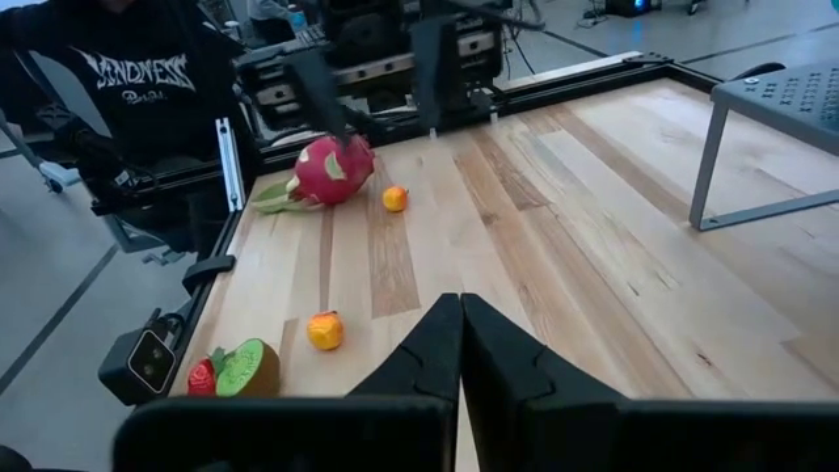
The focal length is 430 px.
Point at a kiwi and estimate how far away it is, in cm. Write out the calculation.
Location: (249, 375)
Edge pixels: (223, 367), (279, 367)
Apparent span = 279 - 223 = 56 px
Actual span: about 4.4 cm
Depth = focal length * actual span / apparent span = 430 * 4.4 / 56 = 33.8 cm
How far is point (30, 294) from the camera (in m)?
2.322
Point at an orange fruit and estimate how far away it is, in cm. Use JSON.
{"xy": [395, 197], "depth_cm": 53.5}
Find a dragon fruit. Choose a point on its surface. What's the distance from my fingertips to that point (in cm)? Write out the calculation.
Where the fingertips would meet: at (461, 310), depth: about 10.9 cm
Dragon fruit: at (333, 168), depth: about 54.6 cm
Forward = object depth - fingertip depth = 54.6 - 10.9 = 43.7 cm
Right of the fingertips: about -12.2 cm
Down from the fingertips: about -10.8 cm
Straight-line distance = sqrt(forward^2 + right^2 + down^2) = sqrt(43.7^2 + (-12.2)^2 + (-10.8)^2) = 46.6 cm
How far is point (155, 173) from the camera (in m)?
0.769
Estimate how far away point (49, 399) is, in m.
1.631
